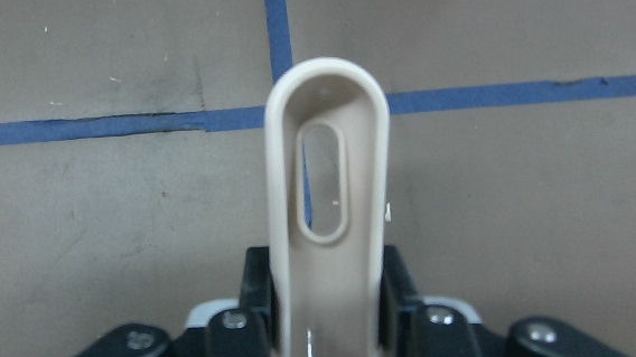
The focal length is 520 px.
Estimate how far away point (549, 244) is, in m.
0.23
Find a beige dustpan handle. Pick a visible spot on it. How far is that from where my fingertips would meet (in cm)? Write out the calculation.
Where the fingertips would meet: pixel (324, 271), depth ≈ 15.9 cm
Beige dustpan handle: pixel (326, 272), depth ≈ 15.8 cm
Forward = object depth − fingertip depth = 15.8 − 15.9 = -0.1 cm
Right of the fingertips ≈ 0.1 cm
Down from the fingertips ≈ 0.0 cm
Total distance = √(forward² + right² + down²) = √((-0.1)² + 0.1² + 0.0²) = 0.1 cm
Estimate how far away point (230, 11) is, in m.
0.24
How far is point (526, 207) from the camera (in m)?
0.23
